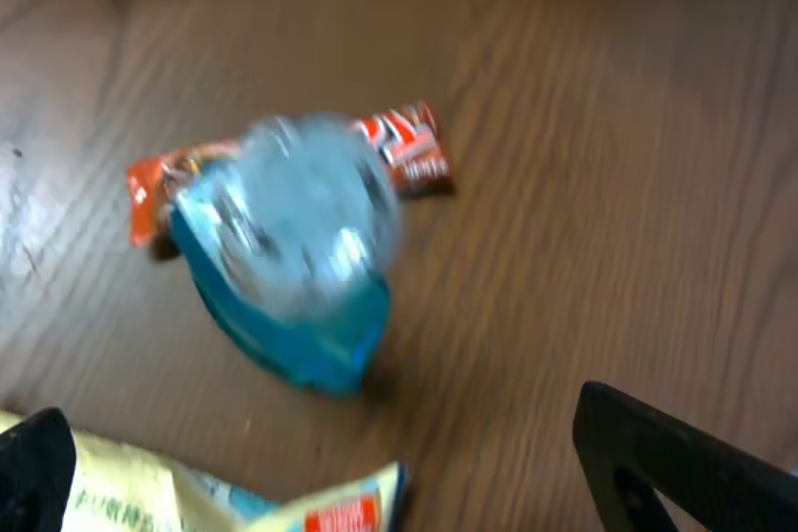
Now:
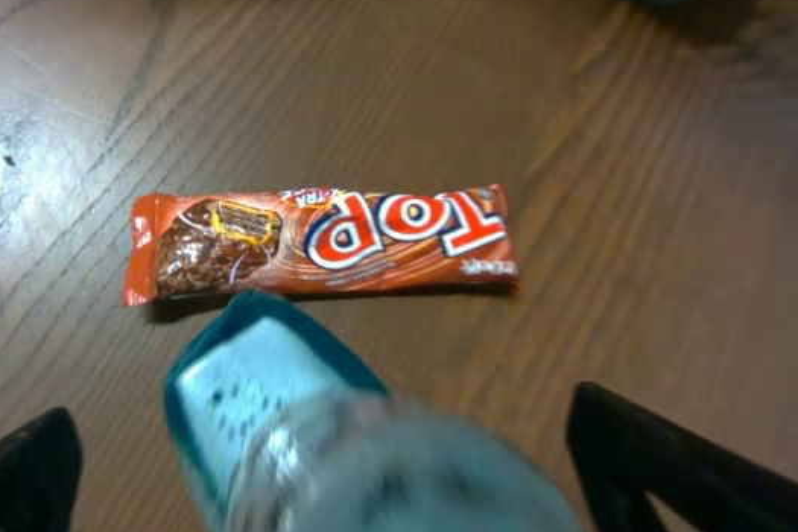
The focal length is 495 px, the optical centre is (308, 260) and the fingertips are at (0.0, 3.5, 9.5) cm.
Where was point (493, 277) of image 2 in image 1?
[431, 178]
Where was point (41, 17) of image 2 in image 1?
[24, 32]
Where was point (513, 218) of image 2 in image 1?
[443, 129]
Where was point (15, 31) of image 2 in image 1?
[5, 46]
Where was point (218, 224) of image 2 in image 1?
[196, 168]
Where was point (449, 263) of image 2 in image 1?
[393, 172]
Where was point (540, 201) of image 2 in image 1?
[466, 110]
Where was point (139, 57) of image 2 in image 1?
[108, 50]
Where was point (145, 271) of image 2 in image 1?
[145, 217]
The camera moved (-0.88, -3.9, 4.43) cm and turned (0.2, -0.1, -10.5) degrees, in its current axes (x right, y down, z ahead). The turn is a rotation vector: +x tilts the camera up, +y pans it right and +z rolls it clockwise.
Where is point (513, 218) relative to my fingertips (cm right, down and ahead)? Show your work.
Match in image 1: (443, 129)
Lens distortion: small
Corrected for the turn = (443, 129) rotated by (-0.2, 0.1, 10.5) degrees = (465, 158)
Parallax in y = 158 - 218 = -60 px
Pixels from centre = 158 - 260 = -102 px
Depth = (focal length * move down - pixels from centre * move ahead) / parallax = (495 * (-3.9) - (-102) * 4.43) / (-60) = (-1930.5 - (-451.86)) / (-60) = -1478.64 / (-60) = 24.6 cm
Right of the camera = (x - centre x) * depth / focal length = (513 - 308) * 24.6 / 495 = 10.2 cm
Down from the camera = (y - centre y) * depth / focal length = (218 - 260) * 24.6 / 495 = -2.1 cm
Offset = (right, down, depth) - fingertips = (10.2, -2.1, 24.6) - (0.0, 3.5, 9.5) = (10.2, -5.6, 15.1) cm
Between the fingers? no
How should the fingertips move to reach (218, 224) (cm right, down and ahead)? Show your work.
Match in image 1: (196, 168)
Lens distortion: small
Corrected for the turn = (196, 168) rotated by (-0.2, 0.1, 10.5) degrees = (215, 151)
Parallax in y = 151 - 224 = -73 px
Pixels from centre = 151 - 260 = -109 px
Depth = (focal length * move down - pixels from centre * move ahead) / parallax = (495 * (-3.9) - (-109) * 4.43) / (-73) = (-1930.5 - (-482.87)) / (-73) = -1447.63 / (-73) = 19.8 cm
Right of the camera = (x - centre x) * depth / focal length = (218 - 308) * 19.8 / 495 = -3.6 cm
Down from the camera = (y - centre y) * depth / focal length = (224 - 260) * 19.8 / 495 = -1.4 cm
Offset = (right, down, depth) - fingertips = (-3.6, -1.4, 19.8) - (0.0, 3.5, 9.5) = (-3.6, -4.9, 10.3) cm
Between the fingers? no
